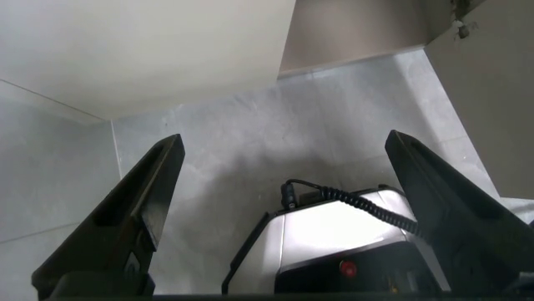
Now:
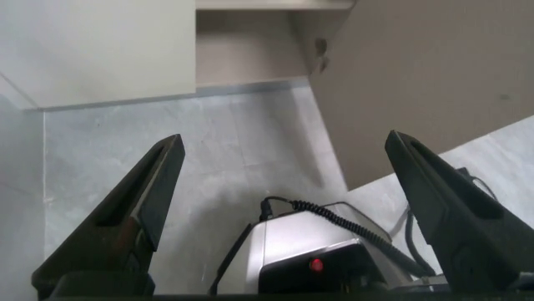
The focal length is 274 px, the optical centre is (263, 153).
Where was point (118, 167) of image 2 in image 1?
[193, 175]
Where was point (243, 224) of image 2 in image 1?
hidden
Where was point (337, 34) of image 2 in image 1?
out of view
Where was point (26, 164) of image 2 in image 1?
[102, 185]
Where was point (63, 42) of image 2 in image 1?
[118, 62]
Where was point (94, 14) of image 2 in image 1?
[154, 27]
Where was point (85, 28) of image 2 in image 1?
[143, 45]
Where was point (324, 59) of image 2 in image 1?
[466, 26]
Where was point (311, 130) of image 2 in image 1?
[419, 113]
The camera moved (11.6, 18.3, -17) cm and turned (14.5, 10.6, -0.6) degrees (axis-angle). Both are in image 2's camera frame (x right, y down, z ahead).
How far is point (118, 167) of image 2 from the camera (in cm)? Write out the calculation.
In image 1: (193, 175)
Lens distortion: small
Corrected for the turn = (193, 175) rotated by (-14.5, -10.6, 0.6) degrees = (129, 251)
Parallax in y = 251 - 167 = 84 px
Pixels from centre = 251 - 153 = 98 px
Depth = (focal length * move down - pixels from centre * move ahead) / parallax = (274 * 18.3 - 98 * (-17)) / 84 = (5014.2 - (-1666)) / 84 = 6680.2 / 84 = 79.5 cm
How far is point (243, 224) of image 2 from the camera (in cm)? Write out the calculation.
In image 1: hidden, so can't triangulate
Estimated depth ~ 82.4 cm
